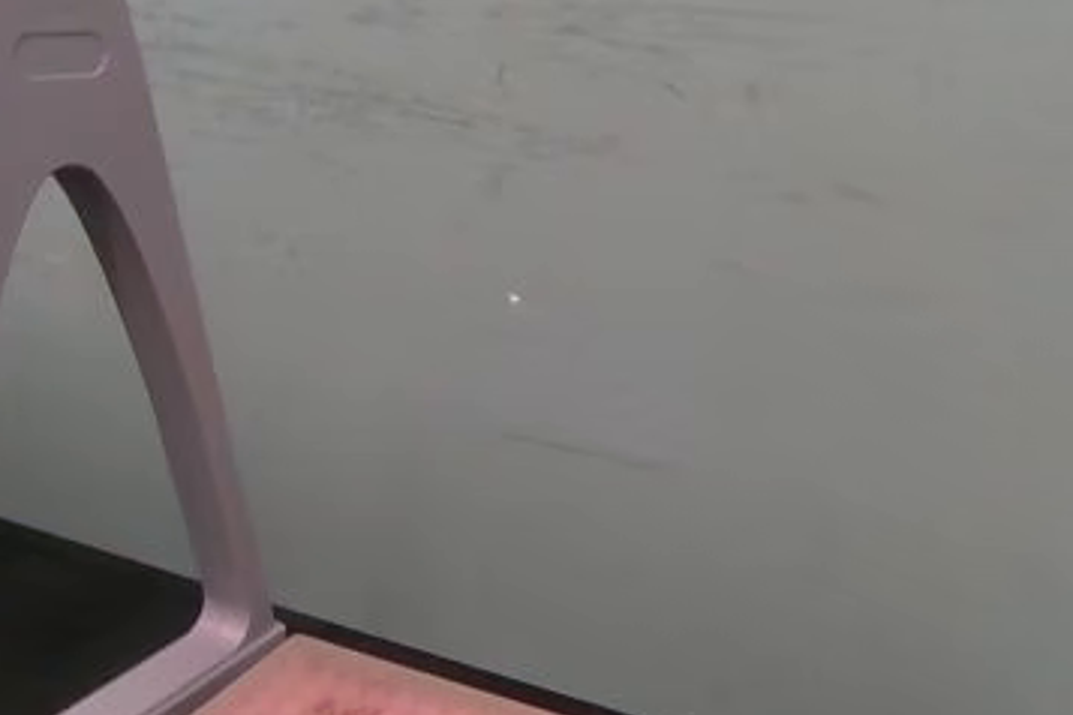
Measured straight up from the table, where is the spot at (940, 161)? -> Its height is 168mm.
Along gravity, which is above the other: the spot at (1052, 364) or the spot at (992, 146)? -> It's the spot at (992, 146).
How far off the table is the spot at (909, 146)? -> It's 173mm up.
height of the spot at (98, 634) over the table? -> Its height is 0mm.
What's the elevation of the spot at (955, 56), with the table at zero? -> It's 218mm up.
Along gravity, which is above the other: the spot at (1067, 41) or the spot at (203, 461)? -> The spot at (1067, 41) is higher.
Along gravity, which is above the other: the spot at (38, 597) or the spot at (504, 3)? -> The spot at (504, 3) is higher.
